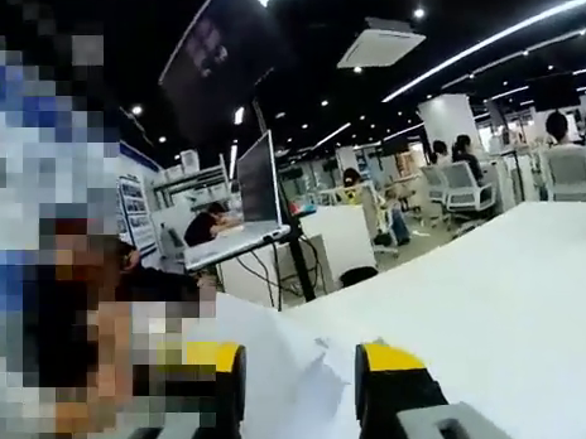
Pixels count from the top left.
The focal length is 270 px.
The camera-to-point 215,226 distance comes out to 3.38 m.
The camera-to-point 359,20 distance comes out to 2.31 m.
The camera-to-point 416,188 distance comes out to 4.37 m.
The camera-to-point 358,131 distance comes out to 4.72 m.
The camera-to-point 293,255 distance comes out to 0.84 m.
